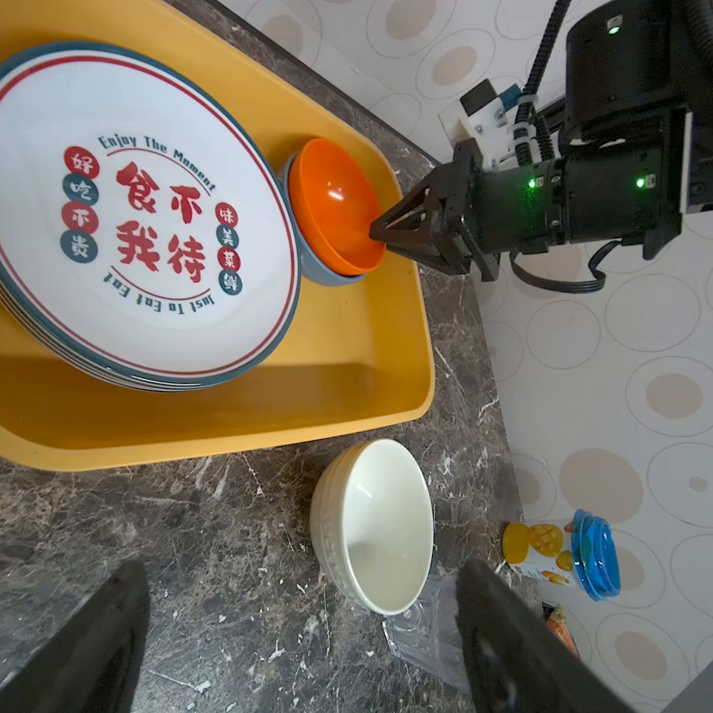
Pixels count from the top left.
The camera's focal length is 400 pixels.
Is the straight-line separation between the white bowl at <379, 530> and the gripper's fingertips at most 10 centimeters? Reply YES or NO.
NO
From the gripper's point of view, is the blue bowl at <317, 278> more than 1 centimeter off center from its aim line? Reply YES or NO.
YES
